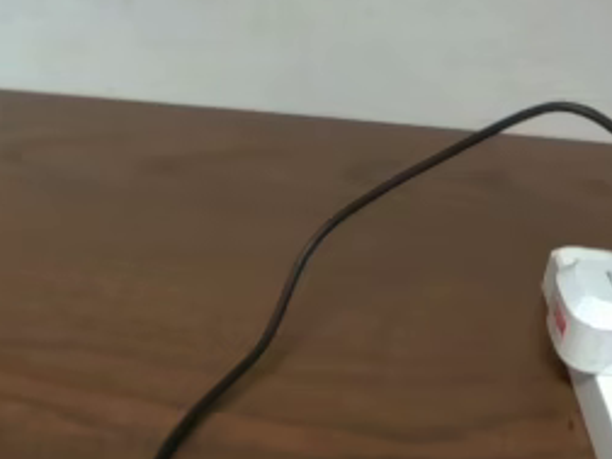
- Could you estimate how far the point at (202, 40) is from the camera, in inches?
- ~24 inches
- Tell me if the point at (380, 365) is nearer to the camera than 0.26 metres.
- No
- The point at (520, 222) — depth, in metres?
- ~0.49 metres
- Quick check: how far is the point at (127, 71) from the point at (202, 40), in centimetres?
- ~7 centimetres
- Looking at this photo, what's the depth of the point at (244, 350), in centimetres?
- ~38 centimetres
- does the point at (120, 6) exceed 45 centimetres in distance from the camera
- Yes
